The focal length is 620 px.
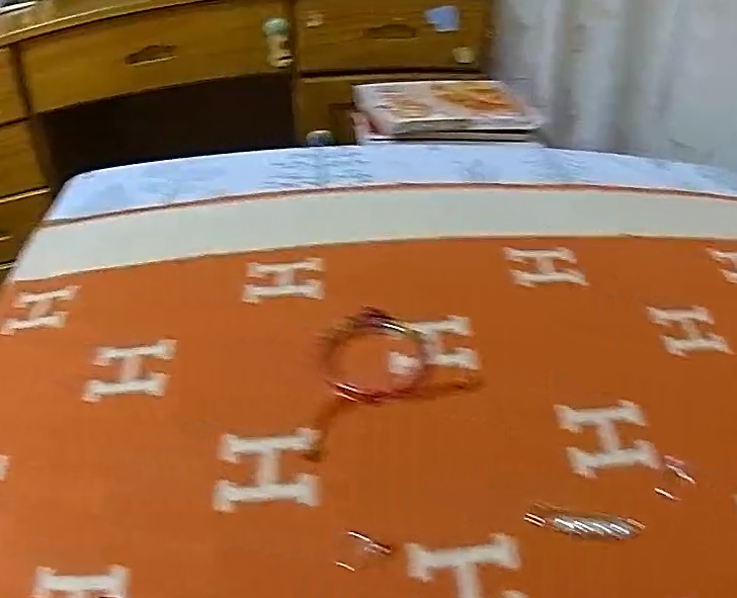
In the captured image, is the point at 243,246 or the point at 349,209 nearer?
the point at 243,246

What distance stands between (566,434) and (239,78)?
0.950 m

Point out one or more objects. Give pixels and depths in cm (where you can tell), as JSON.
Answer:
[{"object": "small ring", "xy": [675, 475]}, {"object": "red cord bracelet", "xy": [382, 360]}, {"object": "small earring", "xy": [363, 547], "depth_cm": 25.4}, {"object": "silver clip", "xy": [584, 524], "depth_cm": 26.0}]

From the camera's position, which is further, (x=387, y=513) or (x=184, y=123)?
(x=184, y=123)

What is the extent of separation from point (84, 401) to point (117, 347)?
0.043 metres

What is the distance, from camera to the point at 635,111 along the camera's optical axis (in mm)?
741

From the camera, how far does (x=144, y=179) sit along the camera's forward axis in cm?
52.8

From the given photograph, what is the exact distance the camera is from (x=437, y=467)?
0.287 meters

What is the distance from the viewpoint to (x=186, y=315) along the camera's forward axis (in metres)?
0.377

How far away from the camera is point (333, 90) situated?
108.7 centimetres

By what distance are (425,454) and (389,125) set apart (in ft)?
2.123

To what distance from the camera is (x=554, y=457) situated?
0.953 ft

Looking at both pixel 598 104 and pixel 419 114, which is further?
pixel 419 114

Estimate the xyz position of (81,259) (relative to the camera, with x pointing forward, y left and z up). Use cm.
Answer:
(43.2, 21.3, 3.7)

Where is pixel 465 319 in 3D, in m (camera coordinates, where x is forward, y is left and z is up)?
(0.371, -0.058, -0.011)

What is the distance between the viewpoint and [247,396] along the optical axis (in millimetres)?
325

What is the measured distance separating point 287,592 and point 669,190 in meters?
0.474

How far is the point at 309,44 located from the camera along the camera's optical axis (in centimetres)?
102.9
